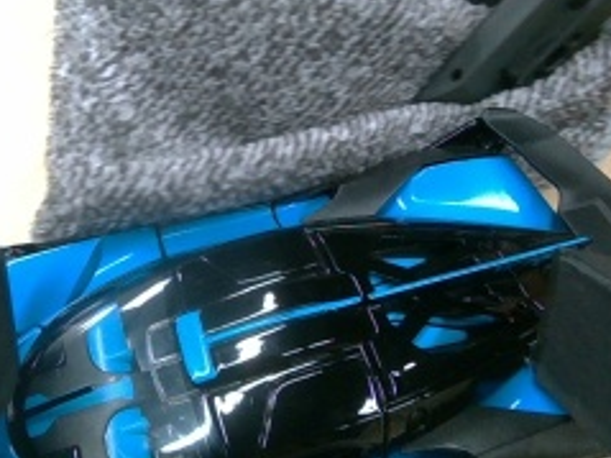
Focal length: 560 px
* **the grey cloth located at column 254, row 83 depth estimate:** 11.7 cm
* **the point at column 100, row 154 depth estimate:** 10.4 cm
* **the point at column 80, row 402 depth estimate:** 8.5 cm
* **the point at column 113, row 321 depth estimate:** 9.2 cm
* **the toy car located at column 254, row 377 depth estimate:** 8.5 cm
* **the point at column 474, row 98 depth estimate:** 13.2 cm
